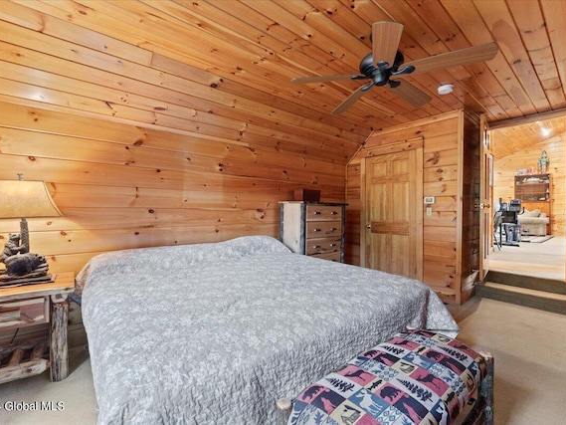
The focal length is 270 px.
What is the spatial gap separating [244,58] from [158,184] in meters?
1.38

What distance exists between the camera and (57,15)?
152 cm

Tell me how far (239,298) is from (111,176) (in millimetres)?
1730

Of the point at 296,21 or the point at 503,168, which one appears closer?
the point at 296,21

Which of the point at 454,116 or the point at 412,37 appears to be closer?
the point at 412,37

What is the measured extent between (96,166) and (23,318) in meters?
1.20

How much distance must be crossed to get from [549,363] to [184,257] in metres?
2.97

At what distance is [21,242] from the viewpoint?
1.85 meters

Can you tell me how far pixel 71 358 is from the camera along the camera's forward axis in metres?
2.03

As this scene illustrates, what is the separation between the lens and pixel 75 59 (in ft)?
5.83

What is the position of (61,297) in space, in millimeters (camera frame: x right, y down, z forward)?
(-1422, 542, 1731)

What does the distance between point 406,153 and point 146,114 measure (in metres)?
3.16

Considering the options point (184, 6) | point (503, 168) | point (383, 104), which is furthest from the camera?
point (503, 168)

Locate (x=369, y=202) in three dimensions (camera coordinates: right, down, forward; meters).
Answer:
(1.31, -0.15, 4.08)

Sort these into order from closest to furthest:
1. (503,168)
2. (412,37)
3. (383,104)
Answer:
(412,37) → (383,104) → (503,168)

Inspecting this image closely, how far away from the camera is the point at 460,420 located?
1.41 m

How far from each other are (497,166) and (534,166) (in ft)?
2.92

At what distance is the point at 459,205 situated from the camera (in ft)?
10.4

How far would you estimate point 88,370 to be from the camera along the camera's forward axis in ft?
6.21

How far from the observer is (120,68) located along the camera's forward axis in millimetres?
1935

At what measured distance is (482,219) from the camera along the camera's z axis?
3.45m

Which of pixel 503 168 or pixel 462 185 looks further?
pixel 503 168

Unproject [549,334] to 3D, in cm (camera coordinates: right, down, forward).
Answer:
(247, 113, 251)
